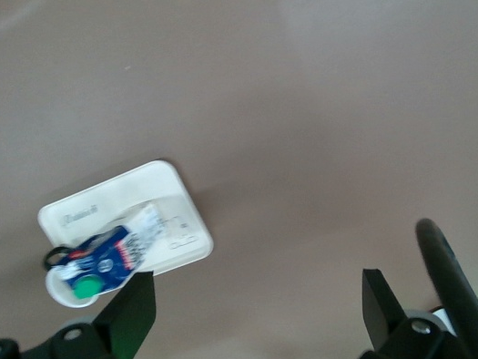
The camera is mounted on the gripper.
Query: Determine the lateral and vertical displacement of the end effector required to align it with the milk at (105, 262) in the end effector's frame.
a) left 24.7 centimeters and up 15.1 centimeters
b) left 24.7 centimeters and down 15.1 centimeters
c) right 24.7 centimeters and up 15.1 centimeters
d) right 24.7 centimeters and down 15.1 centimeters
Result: b
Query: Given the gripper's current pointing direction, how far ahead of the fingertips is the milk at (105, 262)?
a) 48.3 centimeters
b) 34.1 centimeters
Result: b
